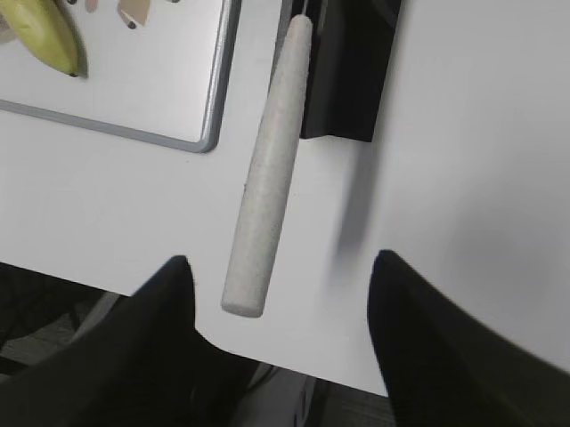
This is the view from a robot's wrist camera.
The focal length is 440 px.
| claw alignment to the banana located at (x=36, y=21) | left 6 inches, up 2 inches |
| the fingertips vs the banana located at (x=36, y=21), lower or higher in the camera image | lower |
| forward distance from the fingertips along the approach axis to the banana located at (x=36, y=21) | 9 inches |
